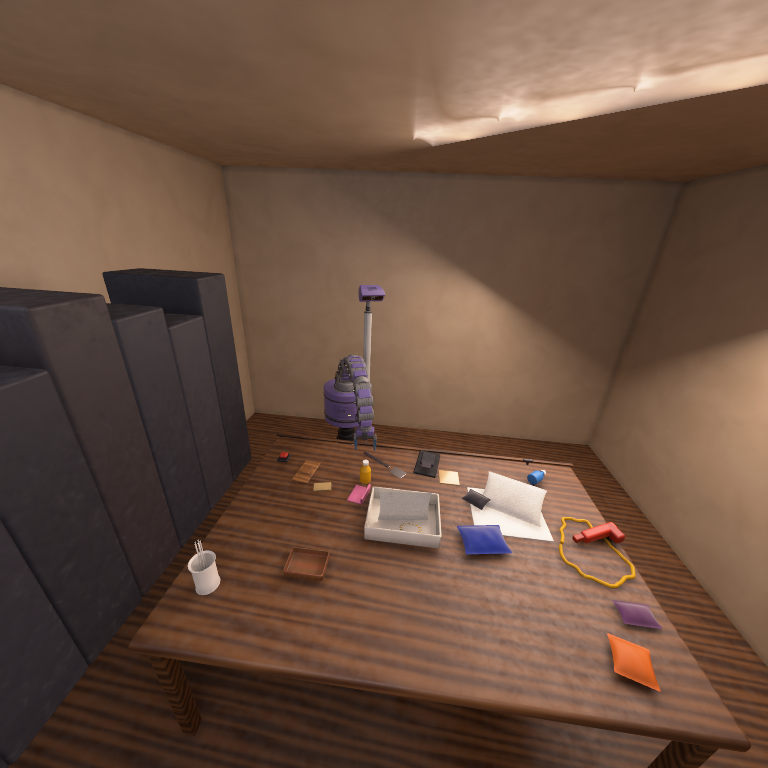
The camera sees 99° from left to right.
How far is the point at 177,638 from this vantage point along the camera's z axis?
1.135 meters

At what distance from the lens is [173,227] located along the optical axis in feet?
8.084

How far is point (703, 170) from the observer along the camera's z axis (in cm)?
226.7

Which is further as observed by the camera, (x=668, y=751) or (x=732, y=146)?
(x=732, y=146)

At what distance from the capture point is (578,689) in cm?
105.8

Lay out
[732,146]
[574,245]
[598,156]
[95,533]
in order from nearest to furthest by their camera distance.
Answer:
[95,533]
[732,146]
[598,156]
[574,245]

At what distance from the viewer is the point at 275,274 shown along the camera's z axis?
130.61 inches

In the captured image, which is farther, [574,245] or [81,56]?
[574,245]

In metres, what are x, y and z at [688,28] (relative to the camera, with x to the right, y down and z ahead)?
(0.795, -0.928, 0.843)

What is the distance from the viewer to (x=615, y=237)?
2864mm

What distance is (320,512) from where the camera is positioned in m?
1.680

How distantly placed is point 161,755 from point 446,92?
9.843 ft

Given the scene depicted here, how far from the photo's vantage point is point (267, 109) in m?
1.554

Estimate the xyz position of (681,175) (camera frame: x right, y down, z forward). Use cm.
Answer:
(225.3, -157.9, 244.7)

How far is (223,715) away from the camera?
150.9 centimetres

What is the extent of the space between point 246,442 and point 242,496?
33.0 centimetres

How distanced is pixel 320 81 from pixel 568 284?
270.5cm

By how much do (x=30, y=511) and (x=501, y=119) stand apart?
2267 mm

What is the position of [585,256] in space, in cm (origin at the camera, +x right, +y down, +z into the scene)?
(184.0, -116.4, 294.9)

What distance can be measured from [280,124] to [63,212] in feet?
4.062

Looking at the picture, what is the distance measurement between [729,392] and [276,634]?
2.969 meters

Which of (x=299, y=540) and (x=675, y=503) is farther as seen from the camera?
(x=675, y=503)

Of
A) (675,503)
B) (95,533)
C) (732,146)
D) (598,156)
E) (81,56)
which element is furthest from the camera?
(675,503)
